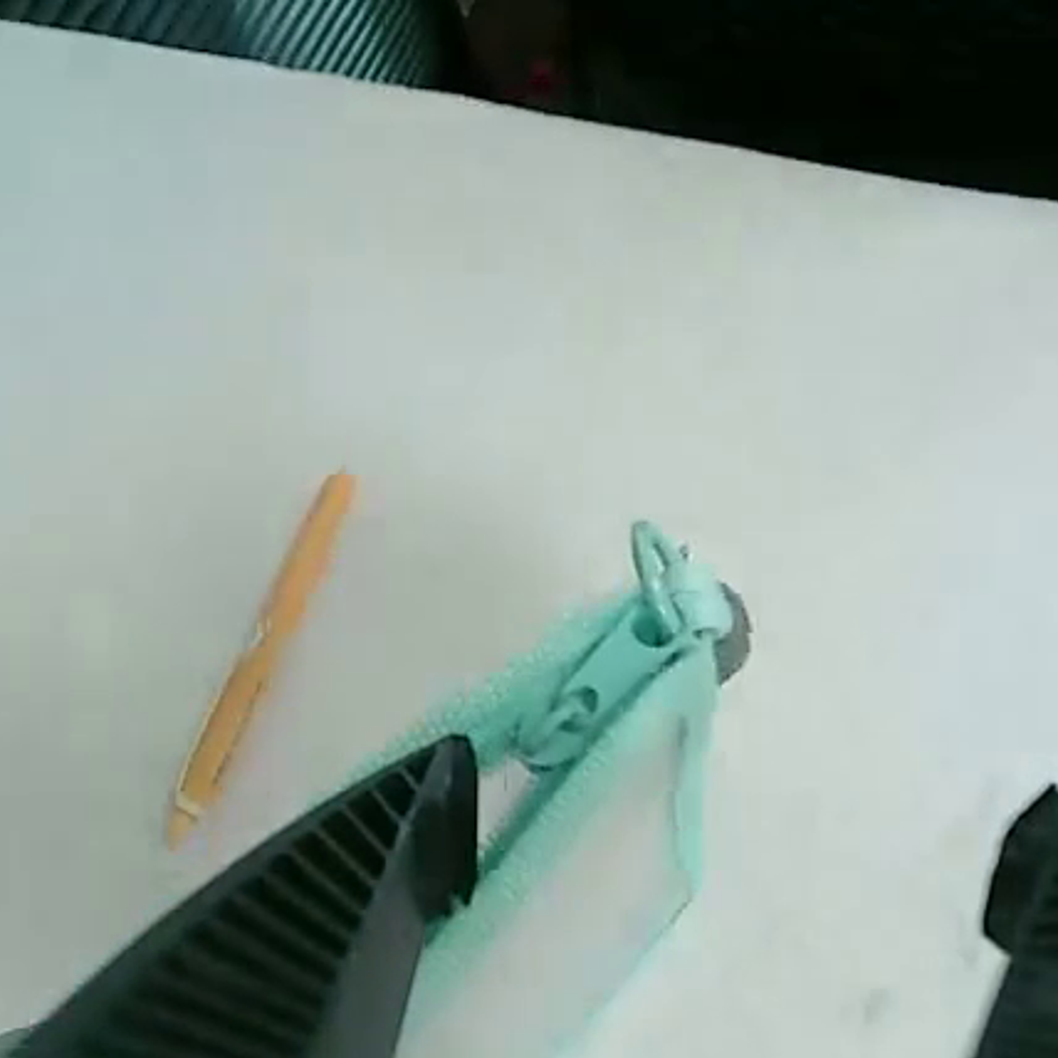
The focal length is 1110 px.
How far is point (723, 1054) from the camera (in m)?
0.32
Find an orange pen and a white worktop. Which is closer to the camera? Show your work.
Orange pen: pixel (263, 653), depth: about 37.3 cm
White worktop: pixel (13, 297), depth: about 44.0 cm
Compare the depths: 37.3 < 44.0
Closer: orange pen
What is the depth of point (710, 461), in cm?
38.0
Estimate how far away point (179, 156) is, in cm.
45.4
